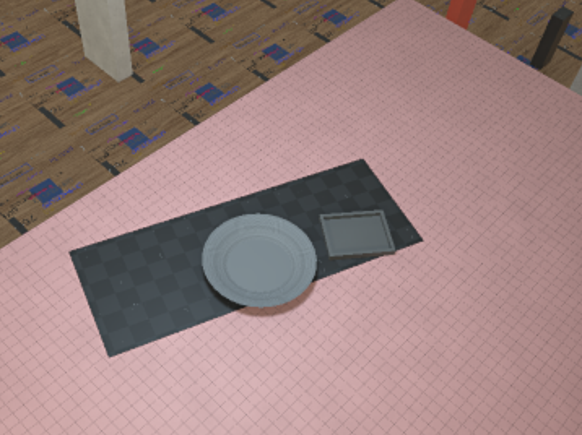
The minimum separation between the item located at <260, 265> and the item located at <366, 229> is 2.8 centimetres.
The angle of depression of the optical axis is 51 degrees.
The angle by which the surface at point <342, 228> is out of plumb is 89 degrees.
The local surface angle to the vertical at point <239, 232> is 64 degrees.
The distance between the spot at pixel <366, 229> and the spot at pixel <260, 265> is 20.6 centimetres.
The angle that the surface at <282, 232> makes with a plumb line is 63 degrees.
